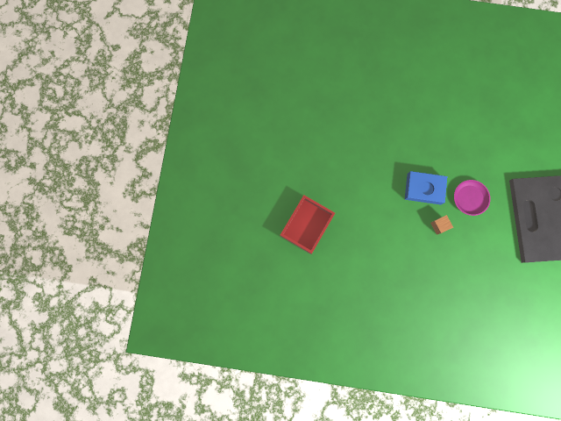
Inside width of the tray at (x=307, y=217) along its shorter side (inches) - 2 inches
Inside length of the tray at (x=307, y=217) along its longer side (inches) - 3 inches
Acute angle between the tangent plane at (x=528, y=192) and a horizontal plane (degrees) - 0°
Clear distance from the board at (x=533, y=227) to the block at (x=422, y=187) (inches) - 5 inches
